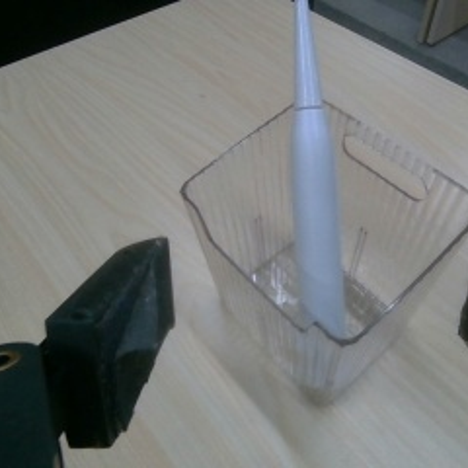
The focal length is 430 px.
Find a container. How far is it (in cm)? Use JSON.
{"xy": [412, 234], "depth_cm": 22.4}
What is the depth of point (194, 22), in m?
0.508
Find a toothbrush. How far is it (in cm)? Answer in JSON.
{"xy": [316, 213], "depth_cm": 21.5}
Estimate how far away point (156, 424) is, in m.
0.237
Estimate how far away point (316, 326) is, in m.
0.160
